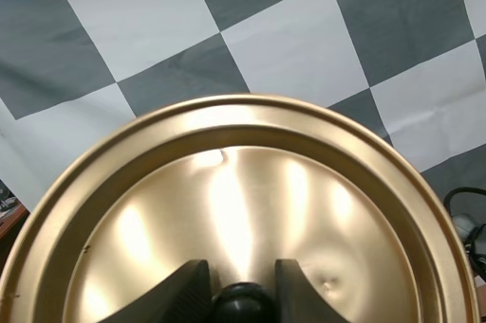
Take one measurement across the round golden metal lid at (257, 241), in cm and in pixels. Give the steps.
Actual size ≈ 16.0 cm
Edges: (29, 219), (465, 261)
Size in the image = sqrt((465 - 29)^2 + (261 - 219)^2) = 438 px
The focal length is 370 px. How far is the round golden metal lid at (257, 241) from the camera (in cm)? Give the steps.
Depth = focal length * actual size / size in the image = 370 * 16.0 / 438 = 13.5 cm
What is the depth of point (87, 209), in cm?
14.1
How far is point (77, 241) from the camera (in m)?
0.141
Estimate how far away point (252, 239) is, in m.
0.146
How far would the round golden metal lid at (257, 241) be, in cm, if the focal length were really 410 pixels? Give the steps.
Depth = focal length * actual size / size in the image = 410 * 16.0 / 438 = 15.0 cm
